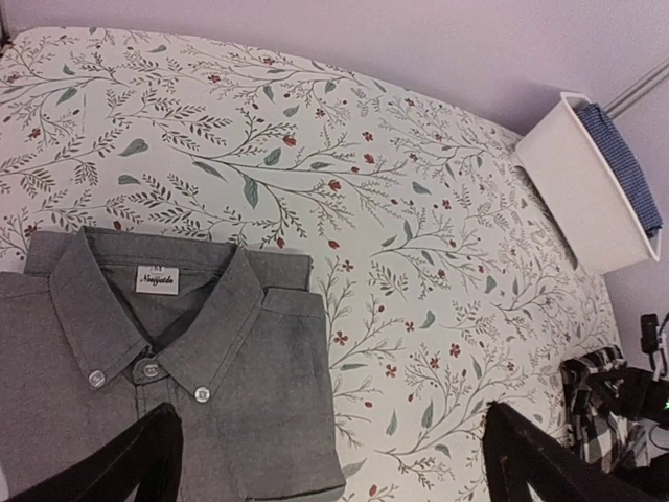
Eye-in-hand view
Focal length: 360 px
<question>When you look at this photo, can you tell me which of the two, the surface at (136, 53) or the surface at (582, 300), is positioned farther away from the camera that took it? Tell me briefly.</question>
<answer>The surface at (582, 300), by depth.</answer>
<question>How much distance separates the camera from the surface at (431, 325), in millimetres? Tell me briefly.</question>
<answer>378 mm from the camera.</answer>
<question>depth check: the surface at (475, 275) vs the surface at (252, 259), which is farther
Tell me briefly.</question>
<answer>The surface at (475, 275), by depth.</answer>
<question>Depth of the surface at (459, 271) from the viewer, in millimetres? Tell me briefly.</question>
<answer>Estimated at 431 mm.</answer>
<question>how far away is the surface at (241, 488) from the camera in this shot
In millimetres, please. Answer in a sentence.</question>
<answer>I'd say 210 mm.</answer>
